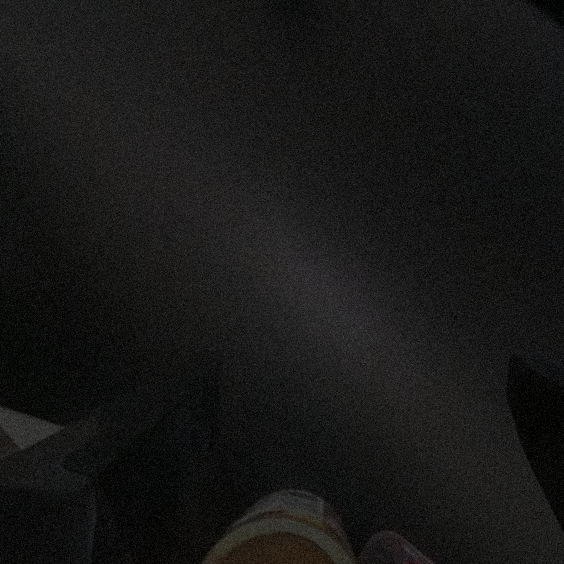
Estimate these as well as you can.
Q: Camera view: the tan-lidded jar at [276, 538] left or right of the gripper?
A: left
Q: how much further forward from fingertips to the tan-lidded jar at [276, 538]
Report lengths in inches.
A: approximately 1.3in
